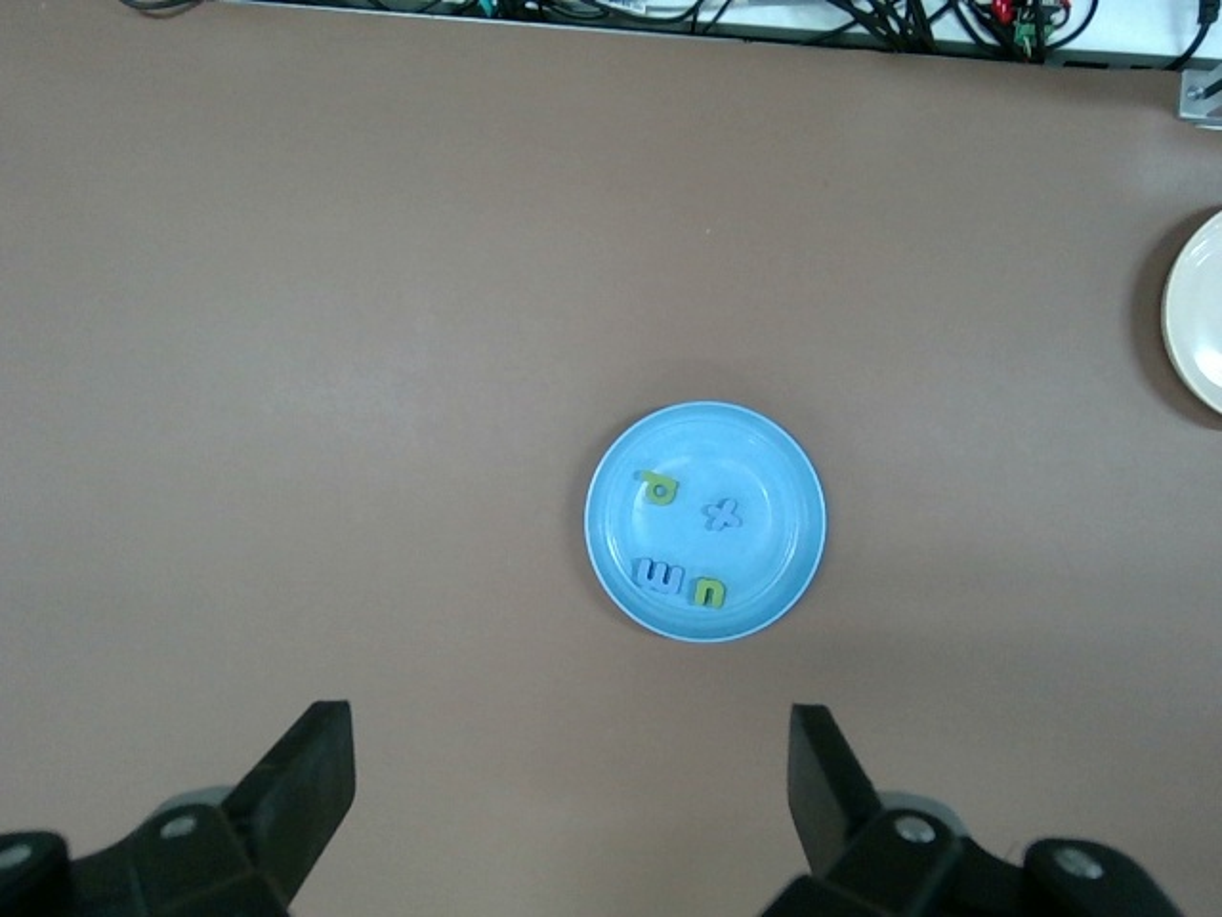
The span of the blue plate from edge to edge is 20.0 centimetres.
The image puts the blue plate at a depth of 63.4 centimetres.
